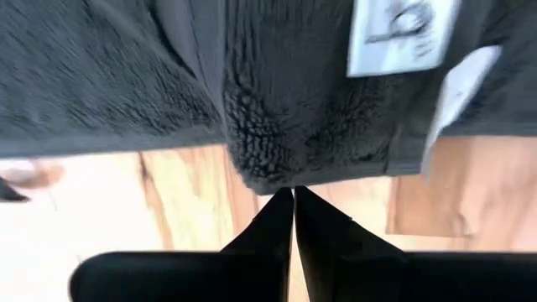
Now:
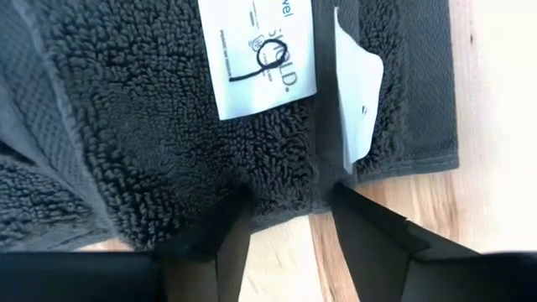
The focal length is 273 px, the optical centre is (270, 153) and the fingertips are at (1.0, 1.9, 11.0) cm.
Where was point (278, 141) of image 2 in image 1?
[384, 101]
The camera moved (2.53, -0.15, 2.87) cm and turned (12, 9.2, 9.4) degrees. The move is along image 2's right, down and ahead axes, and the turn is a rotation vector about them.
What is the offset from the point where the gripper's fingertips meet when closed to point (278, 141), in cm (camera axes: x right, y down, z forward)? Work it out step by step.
Same point in image 1: (384, 101)
Lens distortion: small
With the camera's turn undone = (384, 101) rotated by (-12, -9.2, -9.4) degrees = (329, 147)
Shift in x = 329 - 278 = 51 px
Pixels from centre = 329 - 270 = 59 px
Depth = (focal length * move right - pixels from centre * move ahead) / shift = (273 * 2.53 - 59 * 2.87) / 51 = (690.69 - 169.33) / 51 = 521.36 / 51 = 10.2 cm
Right of the camera = (x - centre x) * depth / focal length = (278 - 270) * 10.2 / 273 = 0.3 cm
Down from the camera = (y - centre y) * depth / focal length = (141 - 153) * 10.2 / 273 = -0.4 cm
Offset = (right, down, depth) - fingertips = (0.3, -0.4, 10.2) - (1.0, 1.9, 11.0) = (-0.7, -2.3, -0.8) cm
Is that point where the fingertips would close? no
